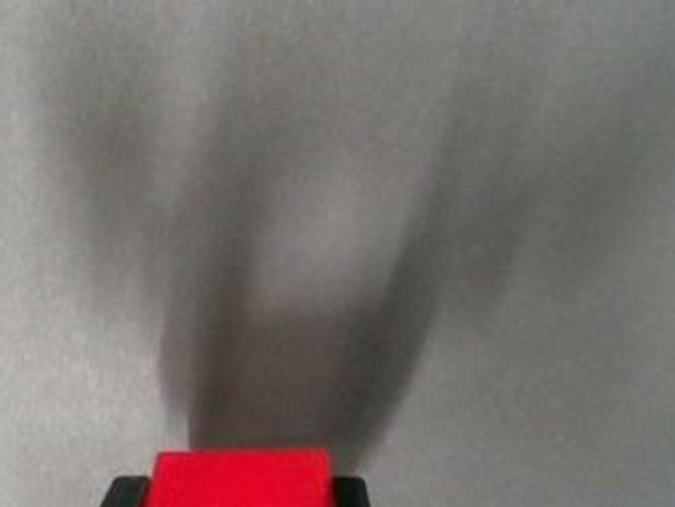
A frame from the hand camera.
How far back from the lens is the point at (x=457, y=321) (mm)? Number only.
169
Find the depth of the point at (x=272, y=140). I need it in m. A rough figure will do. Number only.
0.15
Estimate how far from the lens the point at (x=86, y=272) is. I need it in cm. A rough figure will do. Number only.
16
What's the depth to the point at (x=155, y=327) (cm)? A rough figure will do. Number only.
16
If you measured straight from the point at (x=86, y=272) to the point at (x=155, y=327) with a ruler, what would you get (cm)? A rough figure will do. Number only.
2
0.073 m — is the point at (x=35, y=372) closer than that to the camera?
No.
